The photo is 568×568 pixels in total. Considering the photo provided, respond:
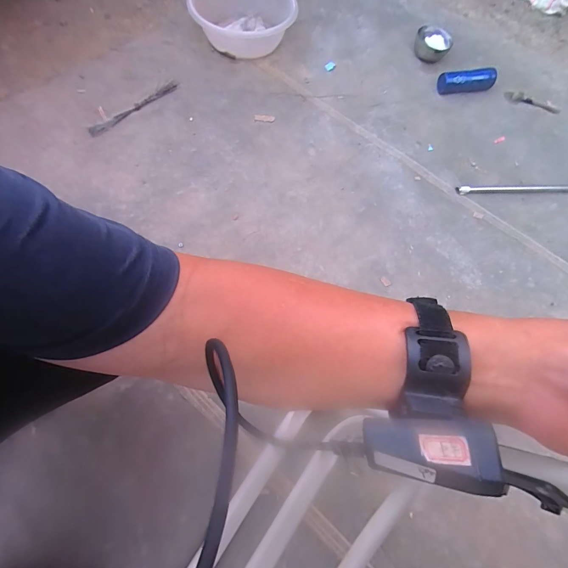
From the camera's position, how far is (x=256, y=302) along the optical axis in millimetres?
204

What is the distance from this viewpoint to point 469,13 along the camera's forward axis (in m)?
1.204

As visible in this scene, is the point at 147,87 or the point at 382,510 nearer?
the point at 382,510

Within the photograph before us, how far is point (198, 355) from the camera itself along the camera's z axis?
20.8cm

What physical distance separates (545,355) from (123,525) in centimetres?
65.8

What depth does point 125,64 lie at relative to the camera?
3.324 feet

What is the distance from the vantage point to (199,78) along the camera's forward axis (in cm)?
102.4

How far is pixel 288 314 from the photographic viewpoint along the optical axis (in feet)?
0.670

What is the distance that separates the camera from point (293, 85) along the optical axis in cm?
100.4

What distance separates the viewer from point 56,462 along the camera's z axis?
0.571 m

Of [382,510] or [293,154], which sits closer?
[382,510]

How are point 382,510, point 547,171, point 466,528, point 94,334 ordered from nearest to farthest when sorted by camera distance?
point 94,334
point 382,510
point 466,528
point 547,171

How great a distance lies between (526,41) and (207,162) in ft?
4.057

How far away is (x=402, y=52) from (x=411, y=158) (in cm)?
45.1

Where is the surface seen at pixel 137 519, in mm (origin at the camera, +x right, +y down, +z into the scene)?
(-248, 399, 541)

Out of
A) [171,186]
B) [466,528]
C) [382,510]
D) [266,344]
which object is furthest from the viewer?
[171,186]

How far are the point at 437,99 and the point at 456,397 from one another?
3.666 ft

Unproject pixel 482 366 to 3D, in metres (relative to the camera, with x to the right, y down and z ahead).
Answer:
(0.121, 0.050, 0.195)

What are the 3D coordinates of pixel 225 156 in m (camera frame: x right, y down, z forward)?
(-0.163, -0.354, 0.885)

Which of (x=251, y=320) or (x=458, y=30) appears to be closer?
(x=251, y=320)

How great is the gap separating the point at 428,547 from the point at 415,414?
55.9cm

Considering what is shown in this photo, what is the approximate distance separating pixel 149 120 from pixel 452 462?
42.16 inches

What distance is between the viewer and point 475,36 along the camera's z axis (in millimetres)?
1149
